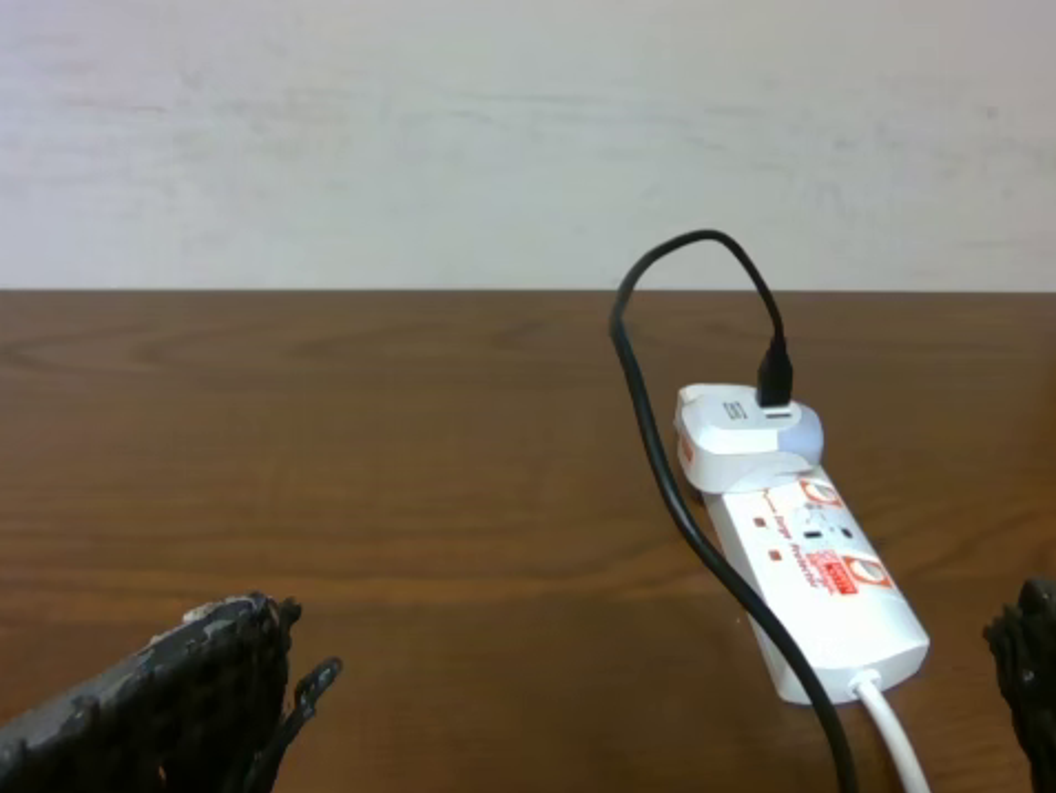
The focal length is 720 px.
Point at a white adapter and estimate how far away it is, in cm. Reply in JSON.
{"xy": [798, 550], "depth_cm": 32.5}
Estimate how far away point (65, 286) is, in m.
0.565
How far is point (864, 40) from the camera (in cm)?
55.7
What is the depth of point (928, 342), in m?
0.586
